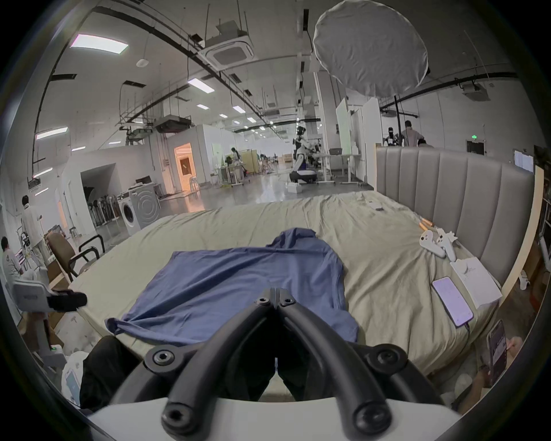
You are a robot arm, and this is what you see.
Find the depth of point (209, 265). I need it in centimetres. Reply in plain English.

Point (209, 265) has a depth from the camera of 53.5cm.

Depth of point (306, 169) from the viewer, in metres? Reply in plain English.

Relative to the camera, point (306, 169) sits at a depth of 4.195m.

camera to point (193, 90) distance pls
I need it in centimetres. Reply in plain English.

The camera is separated from point (193, 90) by 493.9cm.

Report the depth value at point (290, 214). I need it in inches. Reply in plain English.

Measured from the camera, point (290, 214) is 36.2in away.

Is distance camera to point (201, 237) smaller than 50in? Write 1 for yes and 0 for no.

1

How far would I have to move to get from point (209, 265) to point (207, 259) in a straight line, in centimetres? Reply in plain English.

The real-world distance between point (209, 265) and point (207, 259) is approximately 4.6cm.

